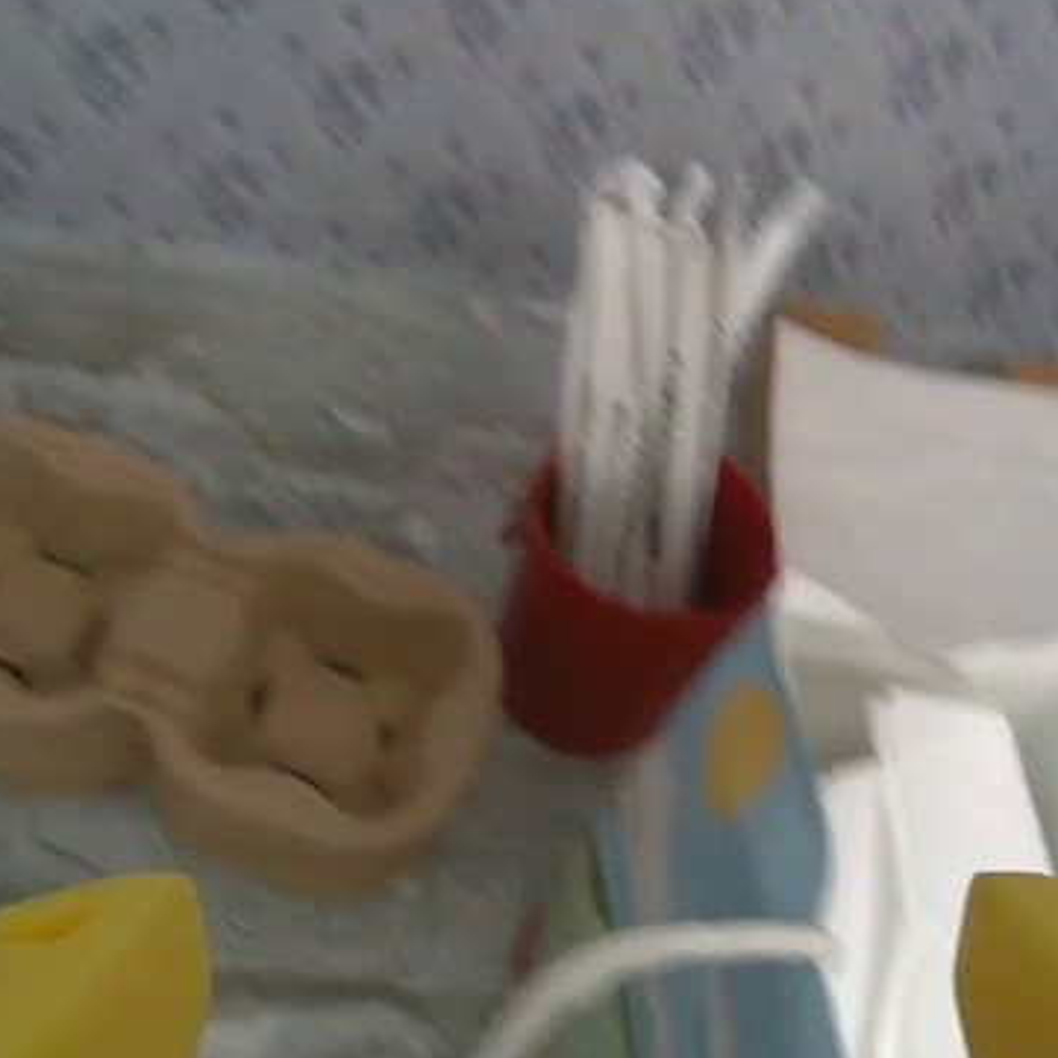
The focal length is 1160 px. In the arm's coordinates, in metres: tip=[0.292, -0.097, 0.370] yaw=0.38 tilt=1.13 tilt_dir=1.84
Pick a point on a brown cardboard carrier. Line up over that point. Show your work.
Brown cardboard carrier: at (42, 621)
Spot straight below the gripper: below the image
Error right in the image: about -0.126 m
Error up in the image: about 0.187 m
Image right, in the arm's axes = (cos(yaw), sin(yaw)) = (cos(0.38), sin(0.38)) = (0.929, 0.371)
Image up, in the arm's axes = (-sin(yaw), cos(yaw)) = (-0.371, 0.929)
Move = error right * image right + error up * image up = -0.126 * (0.929, 0.371) + 0.187 * (-0.371, 0.929) = (-0.186, 0.127) m
Target = tip + move = (0.292, -0.097) + (-0.186, 0.127) = (0.106, 0.030) m
Length of the move = sqrt((-0.186)^2 + 0.127^2) = 0.225 m
Lined up to begin with (within 0.02 m)? 0.225 >= 0.02, so no
